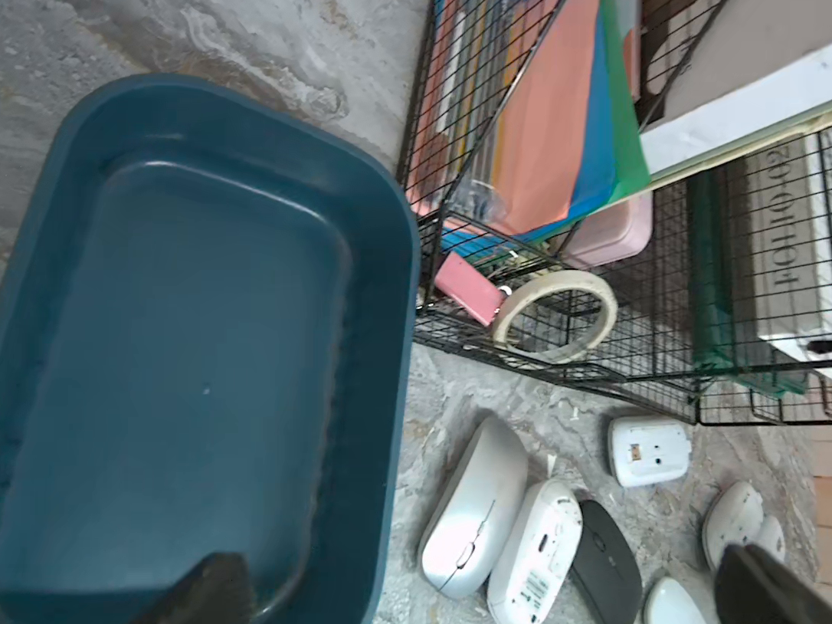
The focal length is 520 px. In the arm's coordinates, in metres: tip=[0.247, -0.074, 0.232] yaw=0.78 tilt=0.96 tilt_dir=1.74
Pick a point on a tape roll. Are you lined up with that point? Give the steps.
Tape roll: pixel (569, 280)
Where the gripper would land, going straight down: (208, 480)
Offset right in the picture ≈ 0.185 m
Offset up in the picture ≈ 0.108 m
Picture right, in the arm's axes = (cos(yaw), sin(yaw)) = (cos(0.78), sin(0.78)) = (0.711, 0.703)
Picture up, in the arm's axes = (-sin(yaw), cos(yaw)) = (-0.703, 0.711)
Move = offset right * picture right + offset up * picture up = 0.185 * (0.711, 0.703) + 0.108 * (-0.703, 0.711) = (0.056, 0.207) m
Goal = tip + move = (0.247, -0.074) + (0.056, 0.207) = (0.303, 0.133) m
Length of the move = sqrt(0.056^2 + 0.207^2) = 0.214 m
Lined up (within 0.02 m)? 0.214 >= 0.02, so no
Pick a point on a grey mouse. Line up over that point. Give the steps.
Grey mouse: pixel (467, 533)
Where the gripper would land, going straight down: (208, 480)
Offset right in the picture ≈ 0.149 m
Offset up in the picture ≈ -0.038 m
Picture right, in the arm's axes = (cos(yaw), sin(yaw)) = (cos(0.78), sin(0.78)) = (0.711, 0.703)
Picture up, in the arm's axes = (-sin(yaw), cos(yaw)) = (-0.703, 0.711)
Move = offset right * picture right + offset up * picture up = 0.149 * (0.711, 0.703) + (-0.038) * (-0.703, 0.711) = (0.133, 0.078) m
Goal = tip + move = (0.247, -0.074) + (0.133, 0.078) = (0.380, 0.004) m
Length of the move = sqrt(0.133^2 + 0.078^2) = 0.154 m
Lined up already (within 0.02 m)? 0.154 >= 0.02, so no
